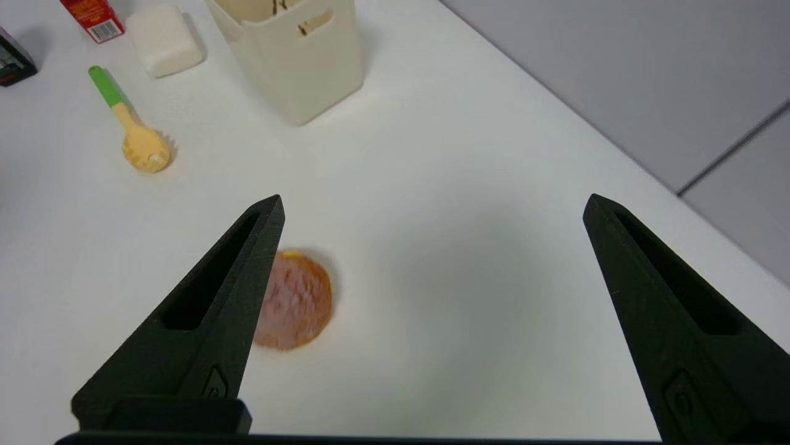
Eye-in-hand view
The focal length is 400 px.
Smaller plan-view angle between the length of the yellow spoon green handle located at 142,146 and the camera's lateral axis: 47 deg
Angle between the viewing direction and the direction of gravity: 25 deg
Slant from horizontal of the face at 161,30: 2 deg
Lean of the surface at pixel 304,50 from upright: 0 deg
